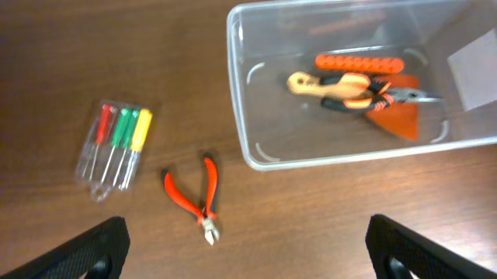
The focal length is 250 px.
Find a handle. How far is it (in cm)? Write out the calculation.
Position in the image: (145, 115)
Endpoints: (135, 151), (147, 109)
Size in pixels = sqrt((147 - 135)**2 + (151 - 109)**2) = 44 px
Physical size ~ 5.7 cm
Distance = focal length * physical size / size in pixels = 250 * 5.7 / 44 = 32.4 cm
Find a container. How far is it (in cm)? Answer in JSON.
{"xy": [436, 33], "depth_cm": 36.4}
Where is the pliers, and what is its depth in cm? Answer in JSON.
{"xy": [204, 214], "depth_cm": 31.3}
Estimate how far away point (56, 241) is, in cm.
30.9
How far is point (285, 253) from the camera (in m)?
0.309
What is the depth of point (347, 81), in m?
0.335
